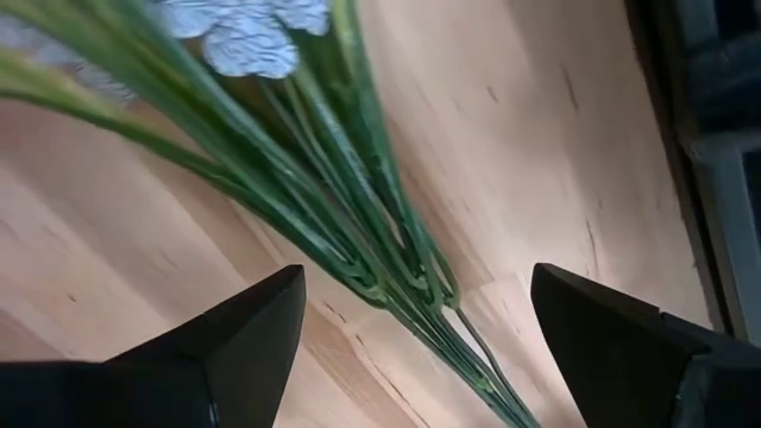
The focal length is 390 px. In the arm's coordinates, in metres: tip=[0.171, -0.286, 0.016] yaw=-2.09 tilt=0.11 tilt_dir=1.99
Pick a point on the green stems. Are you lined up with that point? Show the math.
Green stems: at (356, 226)
Going straight down, the gripper lands at: (422, 244)
Offset right in the image: about -0.022 m
Offset up in the image: about 0.006 m
Image right, in the arm's axes = (cos(yaw), sin(yaw)) = (cos(-2.09), sin(-2.09)) = (-0.496, -0.868)
Image up, in the arm's axes = (-sin(yaw), cos(yaw)) = (0.868, -0.496)
Move = offset right * image right + offset up * image up = -0.022 * (-0.496, -0.868) + 0.006 * (0.868, -0.496) = (0.016, 0.016) m
Target = tip + move = (0.171, -0.286) + (0.016, 0.016) = (0.187, -0.270) m
Distance to move = sqrt(0.016^2 + 0.016^2) = 0.023 m
Lined up (within 0.02 m)? 0.023 >= 0.02, so no
